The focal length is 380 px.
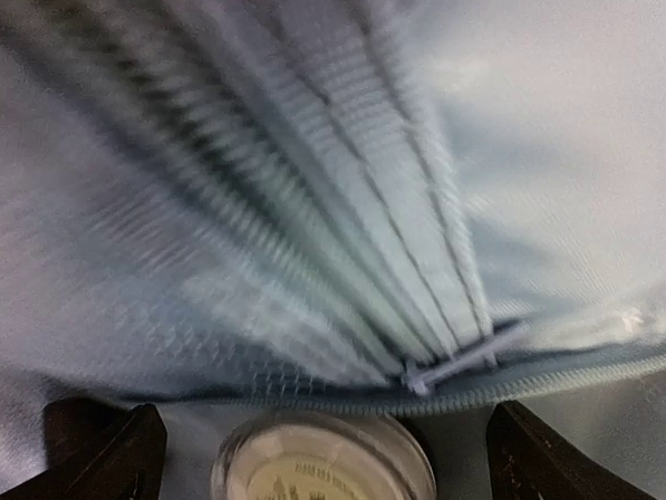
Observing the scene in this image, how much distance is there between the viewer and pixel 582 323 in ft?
0.239

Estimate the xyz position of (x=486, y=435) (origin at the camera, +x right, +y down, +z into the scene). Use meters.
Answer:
(0.045, 0.054, 0.095)

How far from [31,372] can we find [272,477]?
0.093 metres

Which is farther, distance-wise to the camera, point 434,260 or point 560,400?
point 560,400

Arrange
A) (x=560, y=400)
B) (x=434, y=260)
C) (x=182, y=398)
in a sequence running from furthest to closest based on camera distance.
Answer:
1. (x=182, y=398)
2. (x=560, y=400)
3. (x=434, y=260)

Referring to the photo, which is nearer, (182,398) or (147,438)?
(147,438)

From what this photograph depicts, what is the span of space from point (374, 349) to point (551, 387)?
0.051 m

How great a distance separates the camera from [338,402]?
0.094m

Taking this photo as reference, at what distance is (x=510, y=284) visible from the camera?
2.64 inches

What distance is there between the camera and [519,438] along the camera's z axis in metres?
0.077

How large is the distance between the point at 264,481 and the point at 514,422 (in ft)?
0.228

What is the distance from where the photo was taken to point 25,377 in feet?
0.345

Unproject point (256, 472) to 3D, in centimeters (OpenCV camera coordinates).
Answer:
(-2.2, 6.4, 9.5)

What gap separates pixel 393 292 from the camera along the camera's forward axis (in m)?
0.070

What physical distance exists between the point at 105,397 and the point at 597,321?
16.2 centimetres

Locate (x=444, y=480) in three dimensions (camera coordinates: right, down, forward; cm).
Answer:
(3.4, 6.9, 9.6)

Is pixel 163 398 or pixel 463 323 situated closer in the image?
pixel 463 323

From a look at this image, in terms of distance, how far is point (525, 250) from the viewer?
0.062 m

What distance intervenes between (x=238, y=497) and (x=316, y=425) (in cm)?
3.8

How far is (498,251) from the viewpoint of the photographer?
63 mm

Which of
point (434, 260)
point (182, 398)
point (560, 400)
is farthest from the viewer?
point (182, 398)

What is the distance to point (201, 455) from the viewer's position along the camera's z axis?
12.2cm
